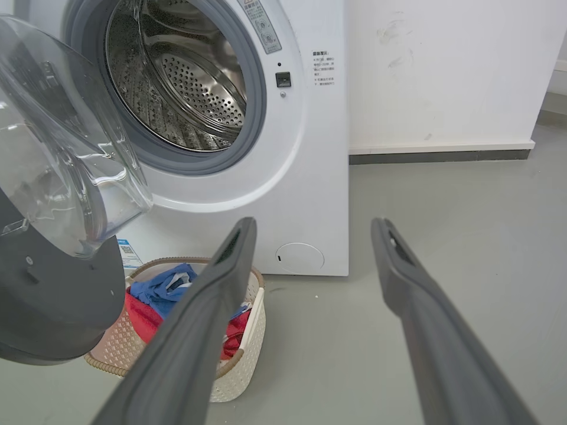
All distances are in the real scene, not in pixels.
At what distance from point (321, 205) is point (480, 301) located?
1.396ft

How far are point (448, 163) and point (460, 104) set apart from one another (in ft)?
0.716

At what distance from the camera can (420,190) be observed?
95.4 cm

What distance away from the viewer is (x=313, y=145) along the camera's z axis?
48.3cm

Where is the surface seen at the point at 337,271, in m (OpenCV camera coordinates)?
(0.126, 0.140, 0.682)

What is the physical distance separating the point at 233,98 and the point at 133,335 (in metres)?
0.648

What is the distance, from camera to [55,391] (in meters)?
0.611

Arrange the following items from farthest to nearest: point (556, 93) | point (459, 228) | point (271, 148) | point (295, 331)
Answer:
point (556, 93)
point (459, 228)
point (295, 331)
point (271, 148)

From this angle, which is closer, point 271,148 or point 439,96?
point 271,148

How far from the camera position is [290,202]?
1.867 feet

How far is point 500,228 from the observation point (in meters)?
0.767

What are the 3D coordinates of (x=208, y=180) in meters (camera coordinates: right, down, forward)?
(-0.148, -0.063, 0.595)

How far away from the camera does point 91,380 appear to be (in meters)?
0.617

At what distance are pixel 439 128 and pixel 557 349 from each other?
745mm

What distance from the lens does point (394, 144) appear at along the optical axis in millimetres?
1055

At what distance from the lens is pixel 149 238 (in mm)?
718

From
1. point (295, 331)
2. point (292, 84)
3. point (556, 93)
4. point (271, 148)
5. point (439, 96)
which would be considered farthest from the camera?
point (556, 93)

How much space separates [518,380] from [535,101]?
0.881 meters

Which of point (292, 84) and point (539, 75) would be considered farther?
point (539, 75)

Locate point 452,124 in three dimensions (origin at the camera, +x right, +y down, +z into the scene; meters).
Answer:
(0.591, -0.309, 0.974)

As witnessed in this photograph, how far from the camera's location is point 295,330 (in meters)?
0.638

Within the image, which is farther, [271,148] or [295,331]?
[295,331]

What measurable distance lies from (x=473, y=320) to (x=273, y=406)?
17.33 inches
